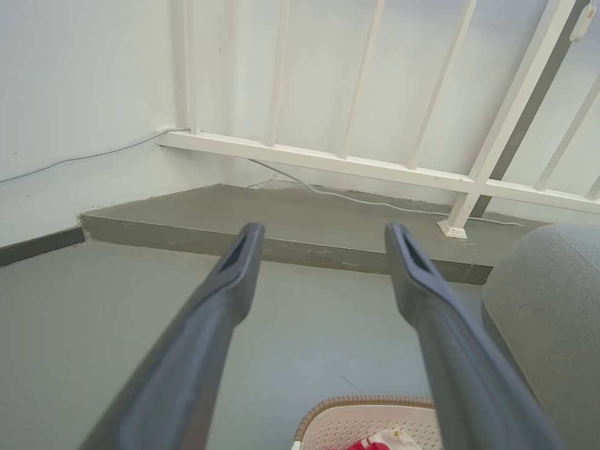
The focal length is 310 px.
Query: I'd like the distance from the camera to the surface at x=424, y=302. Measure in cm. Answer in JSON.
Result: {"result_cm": 7.7}
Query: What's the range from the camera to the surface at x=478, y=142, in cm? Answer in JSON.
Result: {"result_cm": 101.1}
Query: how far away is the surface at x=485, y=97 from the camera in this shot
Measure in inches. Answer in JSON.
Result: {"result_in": 36.4}
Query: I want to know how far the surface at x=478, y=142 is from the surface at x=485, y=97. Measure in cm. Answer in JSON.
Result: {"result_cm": 15.1}
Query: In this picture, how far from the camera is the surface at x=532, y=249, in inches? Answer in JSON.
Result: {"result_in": 21.7}
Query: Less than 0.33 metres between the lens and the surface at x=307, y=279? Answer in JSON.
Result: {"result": false}
